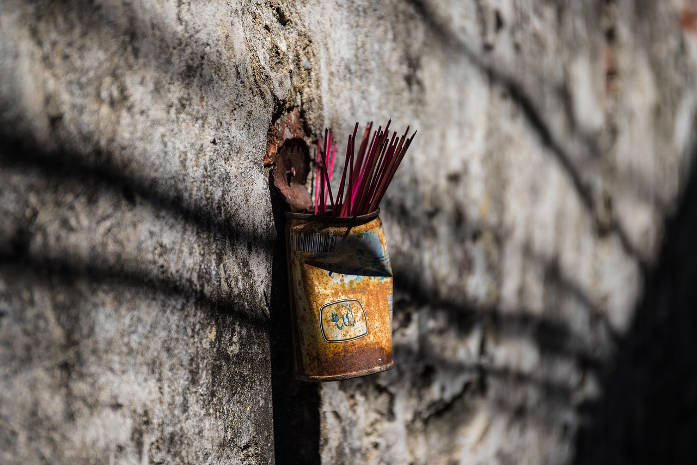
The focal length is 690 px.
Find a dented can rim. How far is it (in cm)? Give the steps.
Pixel: (334, 218)
Opposite edges: (286, 217), (376, 217)
Size in the image = 376 - 286 = 90 px
True size: about 6.3 cm
Distance from the camera = focal length * true size / size in the image = 690 * 6.3 / 90 = 48.3 cm
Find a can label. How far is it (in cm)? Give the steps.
Pixel: (343, 320)
Opposite edges: (321, 323), (366, 318)
Size in the image = sqrt((366 - 321)^2 + (323 - 318)^2) = 45 px
True size: about 3.1 cm
Distance from the camera = focal length * true size / size in the image = 690 * 3.1 / 45 = 47.5 cm
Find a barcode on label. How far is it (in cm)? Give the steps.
Pixel: (315, 243)
Opposite edges: (295, 242), (336, 243)
Size in the image = sqrt((336 - 295)^2 + (243 - 242)^2) = 41 px
True size: about 2.8 cm
Distance from the camera = focal length * true size / size in the image = 690 * 2.8 / 41 = 47.1 cm
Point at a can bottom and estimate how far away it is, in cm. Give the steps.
Pixel: (345, 374)
Opposite edges: (296, 378), (393, 367)
Size in the image = sqrt((393 - 296)^2 + (378 - 367)^2) = 98 px
True size: about 6.7 cm
Distance from the camera = focal length * true size / size in the image = 690 * 6.7 / 98 = 47.2 cm
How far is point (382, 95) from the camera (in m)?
0.583
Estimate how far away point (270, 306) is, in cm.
52.5
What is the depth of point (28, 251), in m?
0.384
